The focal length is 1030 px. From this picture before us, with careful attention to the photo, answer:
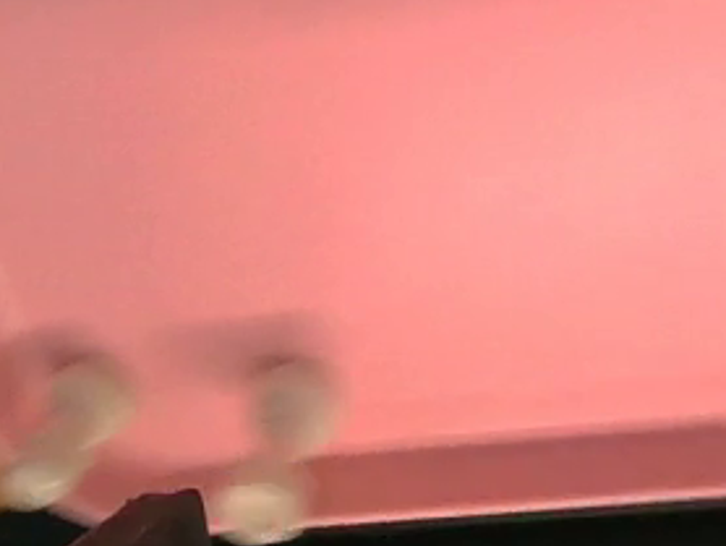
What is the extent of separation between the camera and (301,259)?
18.5 cm

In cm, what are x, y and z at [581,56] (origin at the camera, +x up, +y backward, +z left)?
(3.4, -15.6, -3.4)

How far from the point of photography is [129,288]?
195 millimetres

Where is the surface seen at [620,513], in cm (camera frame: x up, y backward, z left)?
(-5.0, -21.3, -5.4)

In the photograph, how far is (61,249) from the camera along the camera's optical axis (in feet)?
0.632

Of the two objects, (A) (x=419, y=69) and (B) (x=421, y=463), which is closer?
(A) (x=419, y=69)

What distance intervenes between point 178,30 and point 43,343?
0.071 m

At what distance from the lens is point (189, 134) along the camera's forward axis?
6.95 inches

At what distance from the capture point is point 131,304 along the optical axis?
0.643ft

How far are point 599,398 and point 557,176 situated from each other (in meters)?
0.046

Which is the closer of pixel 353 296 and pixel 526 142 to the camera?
pixel 526 142

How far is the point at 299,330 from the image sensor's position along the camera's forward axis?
0.193 m

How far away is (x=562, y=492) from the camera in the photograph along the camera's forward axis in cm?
18.9

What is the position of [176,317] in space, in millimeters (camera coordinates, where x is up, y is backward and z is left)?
(-8, -196, 34)

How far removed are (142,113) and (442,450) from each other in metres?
0.084

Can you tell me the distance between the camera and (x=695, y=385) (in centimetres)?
18.4

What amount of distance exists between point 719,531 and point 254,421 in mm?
98

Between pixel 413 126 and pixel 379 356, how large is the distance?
4.7cm

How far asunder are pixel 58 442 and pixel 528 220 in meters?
0.095

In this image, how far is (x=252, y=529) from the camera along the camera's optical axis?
17.6 centimetres
